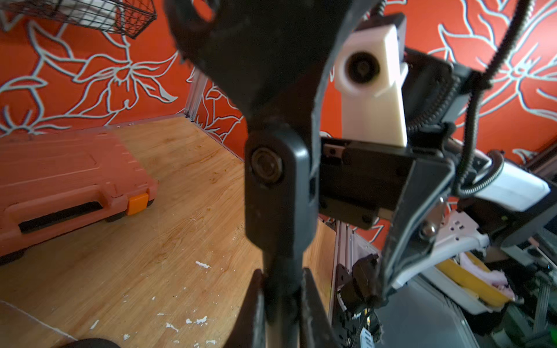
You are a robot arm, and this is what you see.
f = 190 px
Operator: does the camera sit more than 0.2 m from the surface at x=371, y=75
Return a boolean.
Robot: false
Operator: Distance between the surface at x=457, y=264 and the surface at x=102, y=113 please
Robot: Approximately 1.268 m.
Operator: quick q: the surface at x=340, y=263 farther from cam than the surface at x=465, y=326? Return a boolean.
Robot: false
